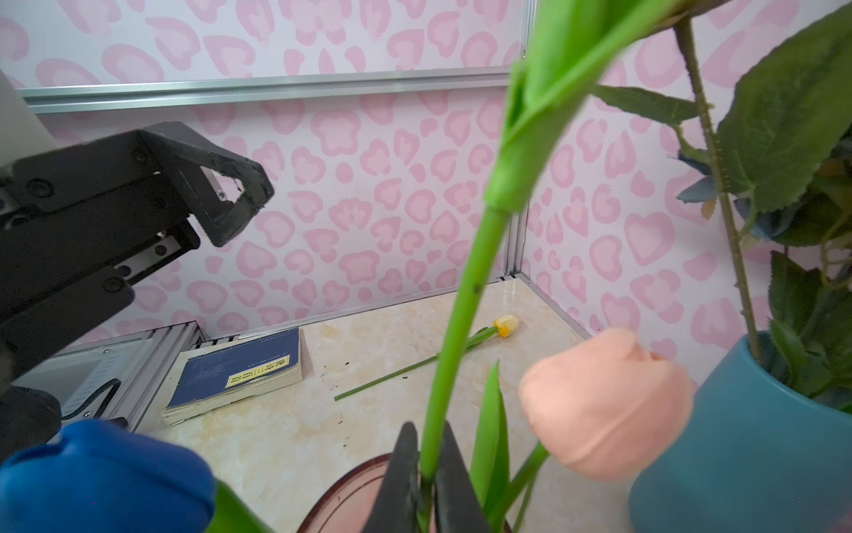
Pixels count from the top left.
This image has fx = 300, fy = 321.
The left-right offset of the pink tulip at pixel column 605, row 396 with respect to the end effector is 5 centimetres right.
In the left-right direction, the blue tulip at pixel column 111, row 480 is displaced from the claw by 7 centimetres left.
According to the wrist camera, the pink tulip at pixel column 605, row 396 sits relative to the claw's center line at 2 centimetres up.
